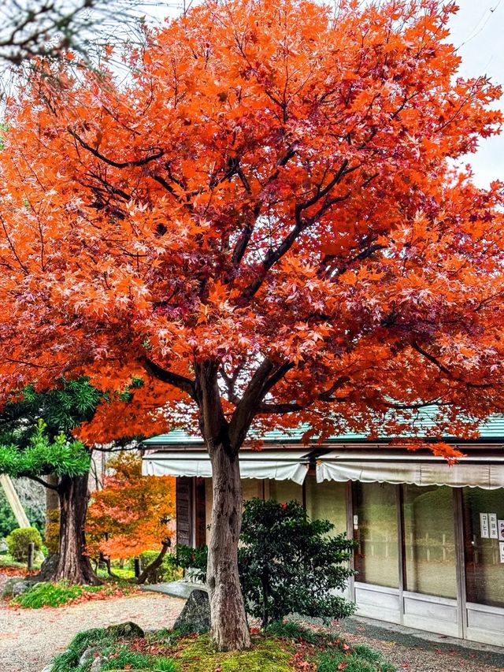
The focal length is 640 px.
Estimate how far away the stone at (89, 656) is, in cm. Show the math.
Edges: (79, 665), (98, 647)
True span ~ 27.0 cm
Apparent span = sqrt((98 - 79)**2 + (665 - 647)**2) = 26 px
Depth = focal length * true span / apparent span = 640 * 27.0 / 26 = 664.6 cm
